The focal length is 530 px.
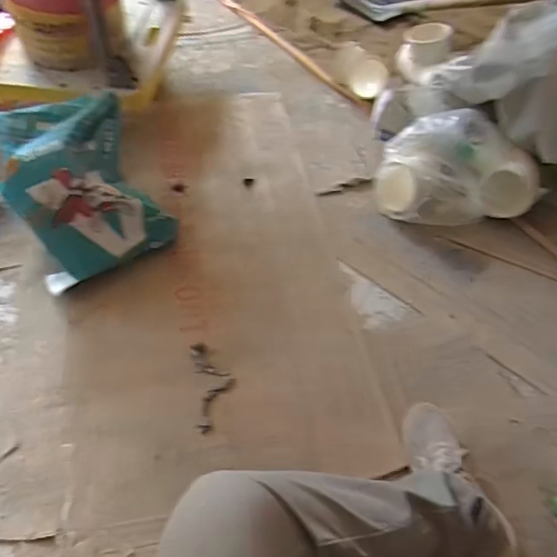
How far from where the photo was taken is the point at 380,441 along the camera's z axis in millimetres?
918

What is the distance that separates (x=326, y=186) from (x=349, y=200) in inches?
2.66

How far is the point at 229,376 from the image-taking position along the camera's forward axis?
3.266 feet

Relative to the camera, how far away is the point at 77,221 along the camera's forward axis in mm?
1043

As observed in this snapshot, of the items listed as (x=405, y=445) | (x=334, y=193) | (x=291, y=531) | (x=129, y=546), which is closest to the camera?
(x=291, y=531)

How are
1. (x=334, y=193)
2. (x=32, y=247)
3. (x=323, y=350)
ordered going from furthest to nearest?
(x=334, y=193)
(x=32, y=247)
(x=323, y=350)

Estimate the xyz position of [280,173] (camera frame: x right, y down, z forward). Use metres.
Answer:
(0.004, -0.269, 1.364)

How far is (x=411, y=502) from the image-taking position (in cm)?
67.9

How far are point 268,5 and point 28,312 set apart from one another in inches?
54.25

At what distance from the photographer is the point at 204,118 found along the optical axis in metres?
1.583

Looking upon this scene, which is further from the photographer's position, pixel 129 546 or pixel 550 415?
pixel 550 415

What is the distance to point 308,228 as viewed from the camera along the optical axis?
49.02 inches

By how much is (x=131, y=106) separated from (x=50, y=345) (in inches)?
26.04

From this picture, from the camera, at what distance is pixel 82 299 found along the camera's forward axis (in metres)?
1.108

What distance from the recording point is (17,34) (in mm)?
1341

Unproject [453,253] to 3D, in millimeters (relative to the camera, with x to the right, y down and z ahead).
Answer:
(405, -57, 1235)

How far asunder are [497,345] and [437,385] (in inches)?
6.62

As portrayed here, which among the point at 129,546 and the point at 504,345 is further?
the point at 504,345

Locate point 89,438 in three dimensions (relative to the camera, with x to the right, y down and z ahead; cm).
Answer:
(-33.7, 28.5, 91.3)

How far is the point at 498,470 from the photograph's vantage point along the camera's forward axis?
890 mm

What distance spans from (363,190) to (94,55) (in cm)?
73.3

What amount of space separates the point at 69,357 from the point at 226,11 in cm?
141.8

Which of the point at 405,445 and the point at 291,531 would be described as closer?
the point at 291,531
